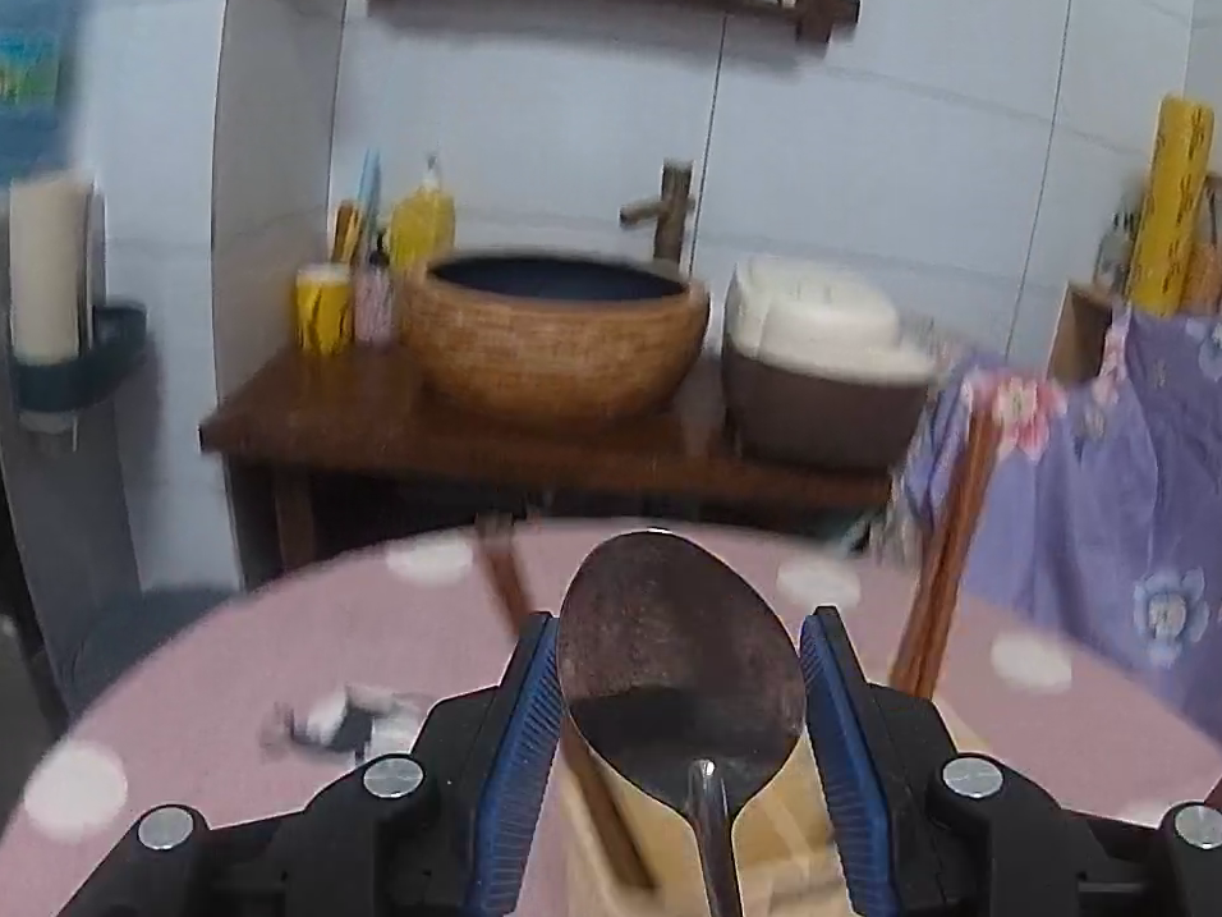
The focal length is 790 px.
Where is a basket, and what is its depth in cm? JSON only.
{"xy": [537, 360], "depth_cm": 81.7}
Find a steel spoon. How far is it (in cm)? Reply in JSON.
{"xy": [679, 670], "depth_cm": 11.1}
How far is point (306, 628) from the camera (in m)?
0.488
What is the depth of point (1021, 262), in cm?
128.8
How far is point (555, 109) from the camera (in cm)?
111.8
